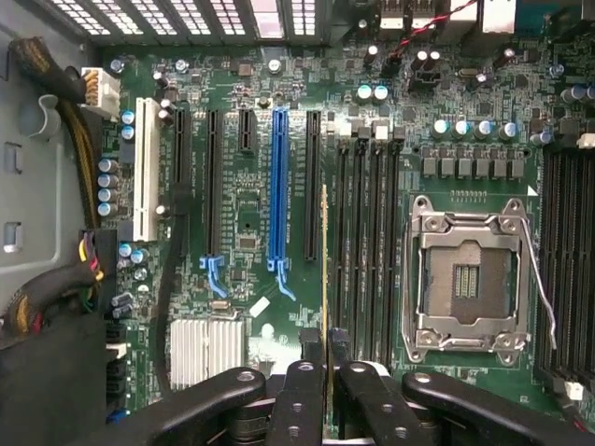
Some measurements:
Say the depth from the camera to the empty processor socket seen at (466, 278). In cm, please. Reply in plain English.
Relative to the camera, the empty processor socket seen at (466, 278) sits at a depth of 22.4 cm.
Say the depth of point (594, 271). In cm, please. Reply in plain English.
Relative to the camera, point (594, 271) sits at a depth of 21.9 cm.
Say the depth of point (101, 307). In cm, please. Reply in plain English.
Relative to the camera, point (101, 307) sits at a depth of 21.6 cm.
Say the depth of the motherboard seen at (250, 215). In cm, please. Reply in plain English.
Relative to the camera, the motherboard seen at (250, 215) sits at a depth of 23.2 cm.
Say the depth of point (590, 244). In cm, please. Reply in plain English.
Relative to the camera, point (590, 244) sits at a depth of 22.1 cm.
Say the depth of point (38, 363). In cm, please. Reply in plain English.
Relative to the camera, point (38, 363) sits at a depth of 16.0 cm.
